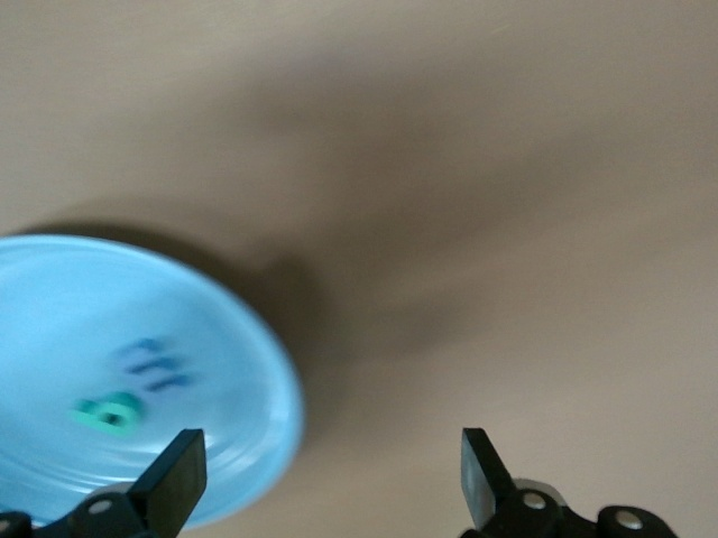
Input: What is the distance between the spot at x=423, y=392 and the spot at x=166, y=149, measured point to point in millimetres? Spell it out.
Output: One hundred ninety-one millimetres
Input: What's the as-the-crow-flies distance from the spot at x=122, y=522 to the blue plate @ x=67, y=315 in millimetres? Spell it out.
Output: One hundred fifty-one millimetres
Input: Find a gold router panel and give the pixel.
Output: No gold router panel in view
